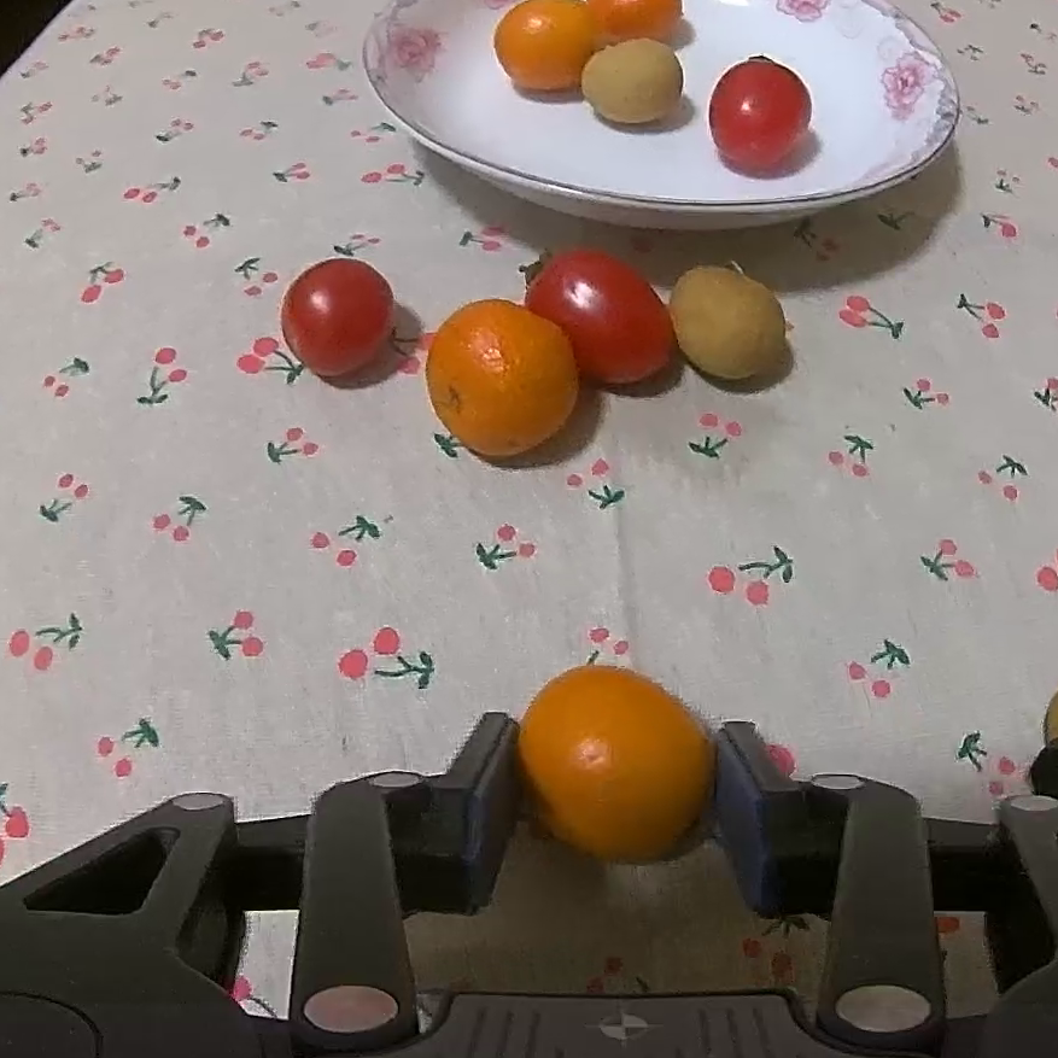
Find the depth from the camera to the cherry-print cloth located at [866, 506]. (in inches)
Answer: 8.3 in.
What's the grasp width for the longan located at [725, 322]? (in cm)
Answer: 2.7 cm.
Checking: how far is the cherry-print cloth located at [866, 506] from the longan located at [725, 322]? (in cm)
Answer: 5.5 cm.
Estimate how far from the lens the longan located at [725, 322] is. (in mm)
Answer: 210 mm.
